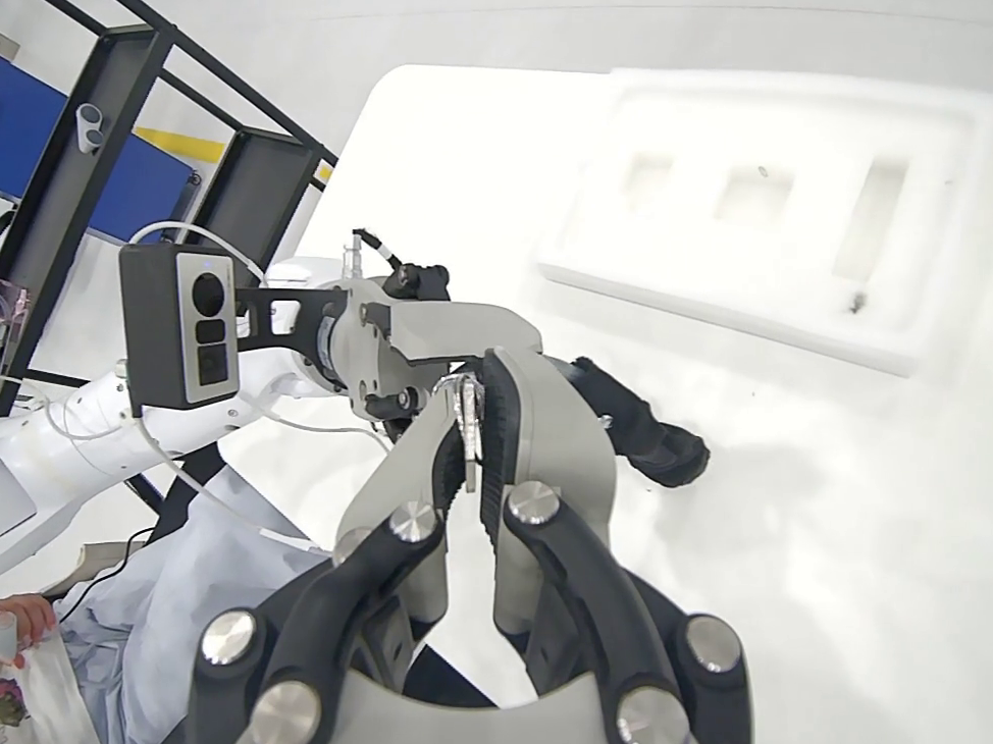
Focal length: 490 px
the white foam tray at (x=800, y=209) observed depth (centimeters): 36.1
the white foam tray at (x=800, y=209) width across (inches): 11.5
